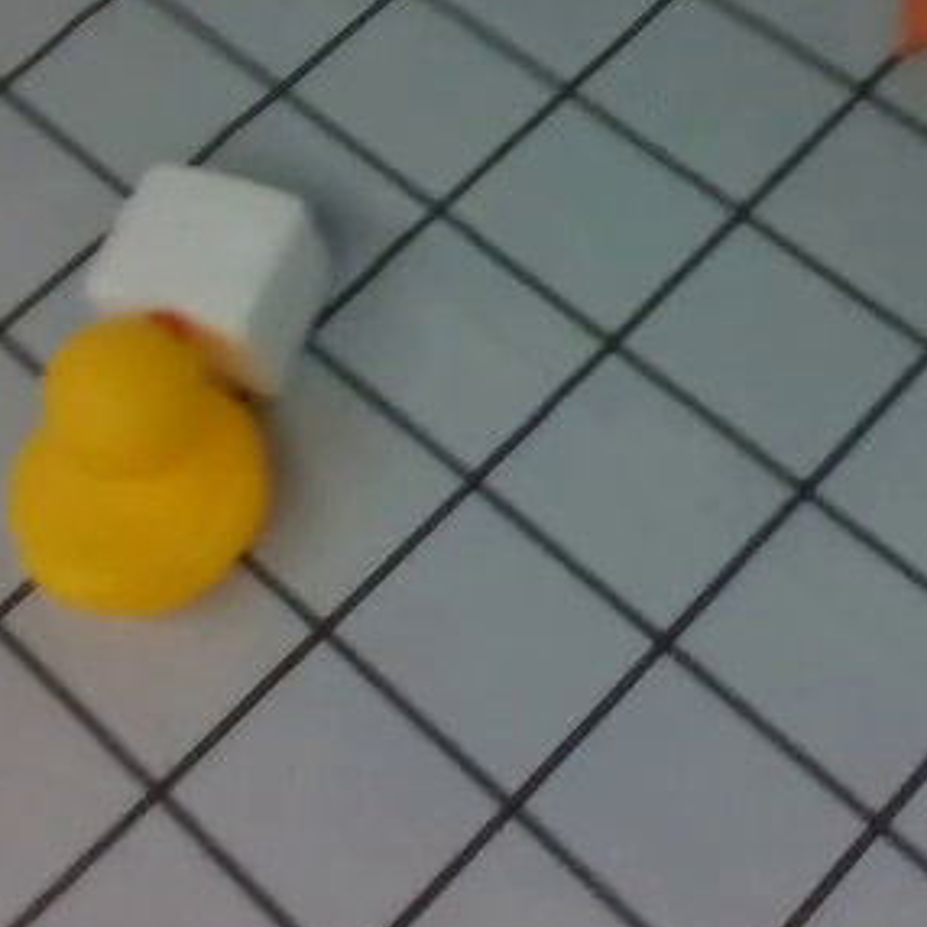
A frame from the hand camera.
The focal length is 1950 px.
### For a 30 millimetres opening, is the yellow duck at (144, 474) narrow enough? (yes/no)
no

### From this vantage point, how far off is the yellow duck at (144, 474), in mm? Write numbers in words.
three hundred fifty-six millimetres

